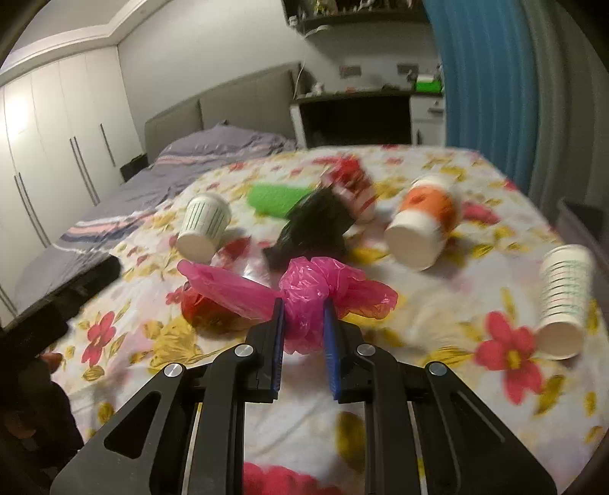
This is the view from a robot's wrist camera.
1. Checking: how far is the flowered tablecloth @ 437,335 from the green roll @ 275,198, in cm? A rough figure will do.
27cm
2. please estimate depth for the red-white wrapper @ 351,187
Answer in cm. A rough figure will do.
25cm
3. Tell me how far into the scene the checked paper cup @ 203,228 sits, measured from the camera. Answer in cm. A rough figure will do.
26cm
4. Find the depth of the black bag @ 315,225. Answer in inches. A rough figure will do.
8in
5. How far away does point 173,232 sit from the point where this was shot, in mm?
384mm
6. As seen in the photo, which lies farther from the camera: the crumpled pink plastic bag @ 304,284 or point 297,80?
point 297,80
